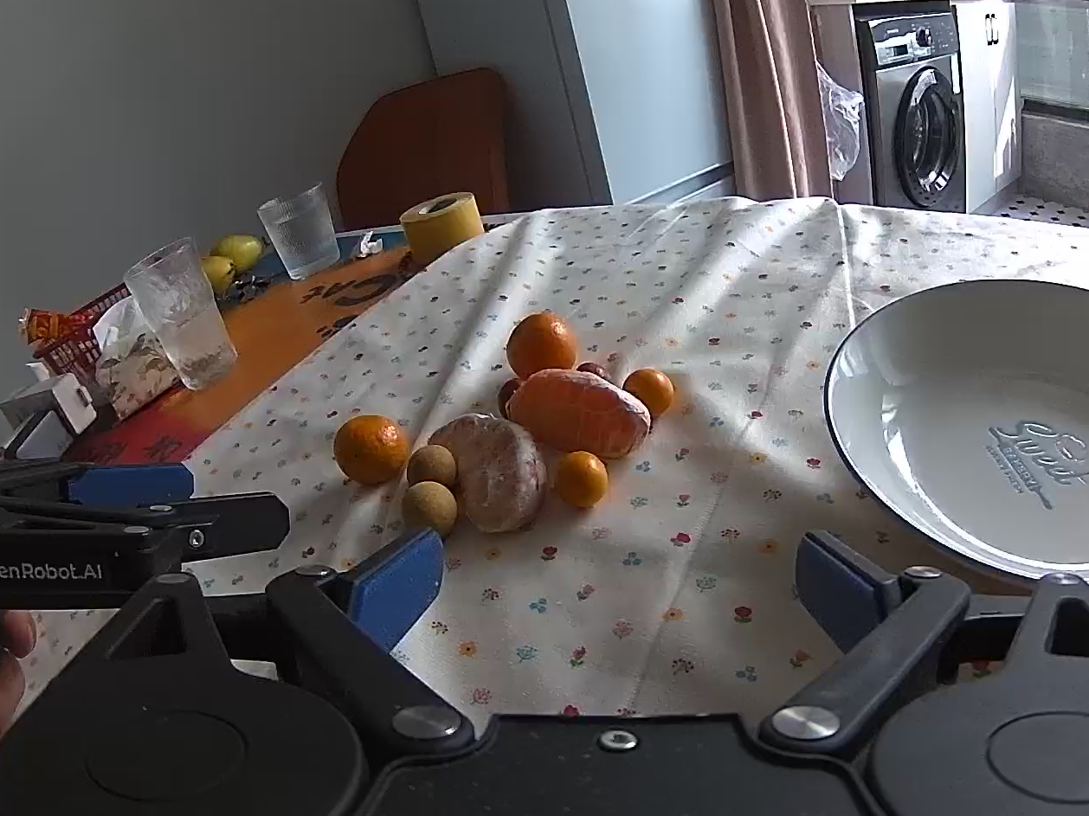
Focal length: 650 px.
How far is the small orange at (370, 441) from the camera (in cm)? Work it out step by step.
Physical size ≈ 3.7 cm
Edge pixels: (370, 414), (370, 485)
Apparent size = 485 − 414 = 71 px
Depth = focal length × physical size / apparent size = 650 × 3.7 / 71 = 33.9 cm
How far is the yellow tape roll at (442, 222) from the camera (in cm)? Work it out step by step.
Physical size ≈ 7.7 cm
Edge pixels: (408, 241), (478, 211)
Apparent size = √((478 − 408)² + (241 − 211)²) = 76 px
Depth = focal length × physical size / apparent size = 650 × 7.7 / 76 = 65.9 cm
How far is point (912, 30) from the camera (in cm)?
148.8
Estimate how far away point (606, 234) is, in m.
0.579
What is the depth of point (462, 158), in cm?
113.7
